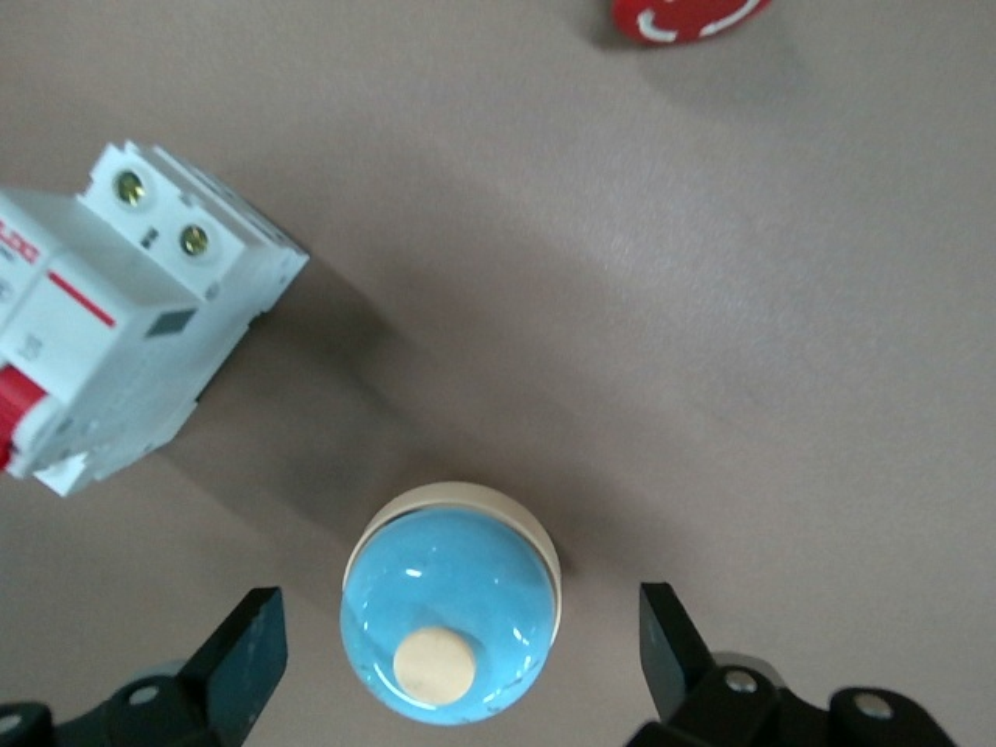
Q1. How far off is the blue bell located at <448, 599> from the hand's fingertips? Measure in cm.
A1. 1.9 cm.

